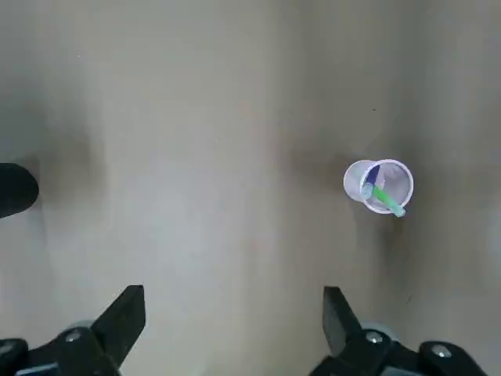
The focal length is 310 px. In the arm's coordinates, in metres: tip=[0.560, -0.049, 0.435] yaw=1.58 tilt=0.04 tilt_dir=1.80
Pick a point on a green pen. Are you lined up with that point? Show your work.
Green pen: pixel (387, 200)
Spot straight below the gripper: (241, 192)
Error right in the image ≈ 0.238 m
Error up in the image ≈ -0.004 m
Image right, in the arm's axes = (cos(yaw), sin(yaw)) = (cos(1.58), sin(1.58)) = (-0.009, 1.000)
Image up, in the arm's axes = (-sin(yaw), cos(yaw)) = (-1.000, -0.009)
Move = error right × image right + error up × image up = 0.238 × (-0.009, 1.000) + (-0.004) × (-1.000, -0.009) = (0.002, 0.238) m
Target = tip + move = (0.560, -0.049) + (0.002, 0.238) = (0.562, 0.189) m
Distance to move = √(0.002² + 0.238²) = 0.238 m
Lined up (within 0.02 m)? 0.238 ≥ 0.02, so no
